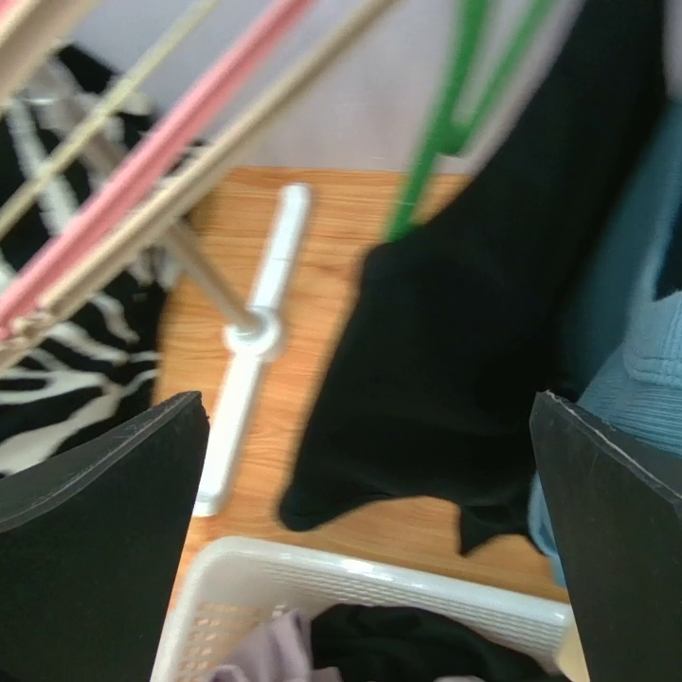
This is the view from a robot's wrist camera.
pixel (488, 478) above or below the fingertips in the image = below
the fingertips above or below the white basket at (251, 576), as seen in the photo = above
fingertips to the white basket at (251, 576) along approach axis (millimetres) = 79
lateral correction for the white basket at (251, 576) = left
